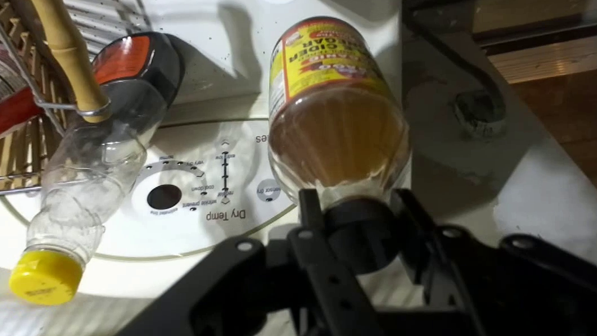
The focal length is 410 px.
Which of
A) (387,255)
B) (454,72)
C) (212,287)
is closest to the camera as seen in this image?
(212,287)

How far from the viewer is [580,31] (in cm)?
117.5

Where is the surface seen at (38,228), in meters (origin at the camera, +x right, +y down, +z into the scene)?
(-0.154, 0.036, 0.239)

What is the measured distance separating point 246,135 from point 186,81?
0.086m

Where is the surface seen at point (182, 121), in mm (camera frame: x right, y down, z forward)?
(-119, -47, 418)

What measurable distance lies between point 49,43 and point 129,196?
17.2 centimetres

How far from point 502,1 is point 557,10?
0.488 ft

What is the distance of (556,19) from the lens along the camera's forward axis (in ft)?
3.801

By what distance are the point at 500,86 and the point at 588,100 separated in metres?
0.630

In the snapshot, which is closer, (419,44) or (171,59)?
(171,59)

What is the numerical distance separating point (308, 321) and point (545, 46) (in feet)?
4.424

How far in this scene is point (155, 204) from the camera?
0.388 meters

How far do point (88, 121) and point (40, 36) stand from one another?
154 mm

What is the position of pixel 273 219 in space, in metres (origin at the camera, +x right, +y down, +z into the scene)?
(-0.023, 0.047, 0.375)

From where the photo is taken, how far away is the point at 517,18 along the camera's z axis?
45.60 inches

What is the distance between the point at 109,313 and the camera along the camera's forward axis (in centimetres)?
68.6

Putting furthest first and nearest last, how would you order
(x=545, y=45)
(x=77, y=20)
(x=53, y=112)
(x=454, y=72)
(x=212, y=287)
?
(x=545, y=45), (x=454, y=72), (x=77, y=20), (x=53, y=112), (x=212, y=287)

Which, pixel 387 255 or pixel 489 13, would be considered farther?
pixel 489 13

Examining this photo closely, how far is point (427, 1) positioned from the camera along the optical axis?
1.159 metres

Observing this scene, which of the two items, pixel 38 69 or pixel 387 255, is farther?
pixel 38 69

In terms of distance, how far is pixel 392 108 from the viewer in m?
0.190

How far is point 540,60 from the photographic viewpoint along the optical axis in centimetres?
122.0

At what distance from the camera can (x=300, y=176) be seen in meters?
0.187
